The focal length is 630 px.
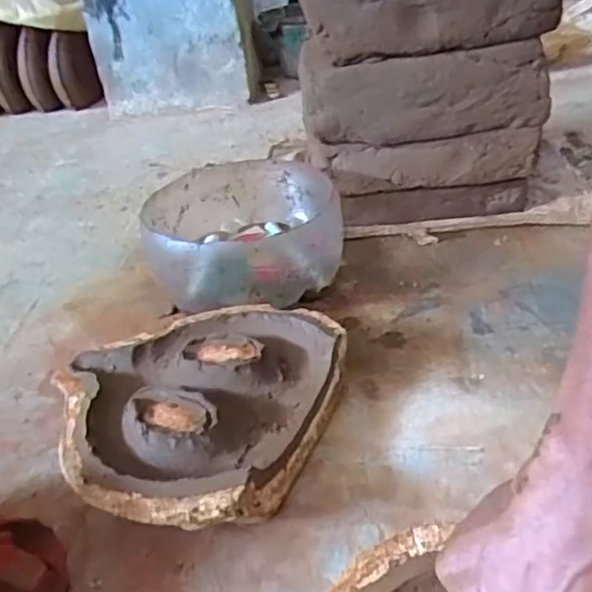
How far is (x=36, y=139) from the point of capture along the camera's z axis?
1.51m

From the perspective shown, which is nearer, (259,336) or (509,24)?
(259,336)

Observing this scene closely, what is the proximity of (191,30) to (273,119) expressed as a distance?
0.961 ft

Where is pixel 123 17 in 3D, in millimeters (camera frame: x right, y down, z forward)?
(-396, -640, 1457)

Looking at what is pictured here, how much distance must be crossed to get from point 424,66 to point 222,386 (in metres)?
0.45

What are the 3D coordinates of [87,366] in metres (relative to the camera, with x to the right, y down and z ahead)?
(-0.214, 0.073, 0.651)

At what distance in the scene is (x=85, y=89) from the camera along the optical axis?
1.66 m

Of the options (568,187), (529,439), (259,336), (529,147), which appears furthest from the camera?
(568,187)

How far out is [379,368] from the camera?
668 millimetres

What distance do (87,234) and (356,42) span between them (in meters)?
0.53

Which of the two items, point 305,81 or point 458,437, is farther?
point 305,81

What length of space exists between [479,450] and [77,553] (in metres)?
0.35

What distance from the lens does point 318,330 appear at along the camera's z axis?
0.63m

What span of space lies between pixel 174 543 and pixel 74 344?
0.33m

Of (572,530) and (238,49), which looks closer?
(572,530)

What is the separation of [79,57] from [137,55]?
20.8cm

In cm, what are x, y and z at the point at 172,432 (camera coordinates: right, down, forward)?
(-10.4, 11.5, 53.5)

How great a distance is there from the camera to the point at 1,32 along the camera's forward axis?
5.100 ft

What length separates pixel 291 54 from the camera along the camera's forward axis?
5.315 feet

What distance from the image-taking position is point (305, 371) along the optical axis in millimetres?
609

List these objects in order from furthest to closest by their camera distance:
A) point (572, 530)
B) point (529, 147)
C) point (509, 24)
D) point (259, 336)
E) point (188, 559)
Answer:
point (529, 147)
point (509, 24)
point (259, 336)
point (188, 559)
point (572, 530)

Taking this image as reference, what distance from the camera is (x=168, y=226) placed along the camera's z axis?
0.84 meters

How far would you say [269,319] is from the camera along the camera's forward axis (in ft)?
2.17
